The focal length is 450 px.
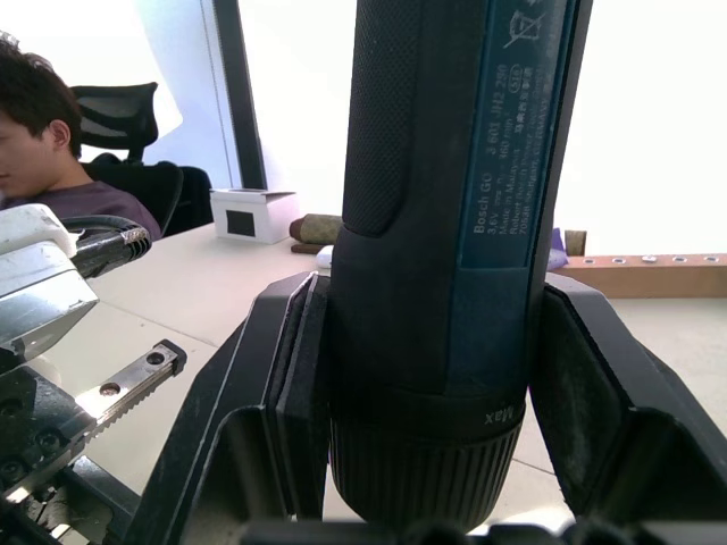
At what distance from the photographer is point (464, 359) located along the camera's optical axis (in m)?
0.069

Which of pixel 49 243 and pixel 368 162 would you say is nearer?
pixel 368 162

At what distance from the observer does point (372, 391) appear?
0.242 ft

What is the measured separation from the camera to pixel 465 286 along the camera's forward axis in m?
0.065

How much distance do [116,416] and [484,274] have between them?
5.03 inches

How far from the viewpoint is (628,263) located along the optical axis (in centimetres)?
41.7

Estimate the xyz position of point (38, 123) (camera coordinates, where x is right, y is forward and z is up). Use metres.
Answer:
(-0.626, 0.832, 0.280)

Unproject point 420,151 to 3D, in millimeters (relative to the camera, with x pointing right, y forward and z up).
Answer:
(7, 61, 16)

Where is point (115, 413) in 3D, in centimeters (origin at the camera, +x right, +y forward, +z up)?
(-7.8, 13.6, -4.4)

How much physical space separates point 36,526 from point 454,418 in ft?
0.330

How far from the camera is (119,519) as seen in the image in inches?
4.43

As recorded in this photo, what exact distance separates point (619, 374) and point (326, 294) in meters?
0.048

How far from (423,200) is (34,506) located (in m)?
0.121

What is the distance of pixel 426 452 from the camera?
0.242 feet

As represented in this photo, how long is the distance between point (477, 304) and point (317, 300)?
0.028 m

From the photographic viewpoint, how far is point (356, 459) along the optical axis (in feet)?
0.263

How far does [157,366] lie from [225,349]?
11.6cm

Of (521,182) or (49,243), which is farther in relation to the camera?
(49,243)

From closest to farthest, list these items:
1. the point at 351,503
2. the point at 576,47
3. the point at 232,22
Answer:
the point at 576,47 < the point at 351,503 < the point at 232,22

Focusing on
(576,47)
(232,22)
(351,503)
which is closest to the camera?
(576,47)

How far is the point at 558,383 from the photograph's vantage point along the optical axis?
7.2 cm

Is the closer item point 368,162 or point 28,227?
point 368,162

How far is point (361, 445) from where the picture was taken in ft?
0.256
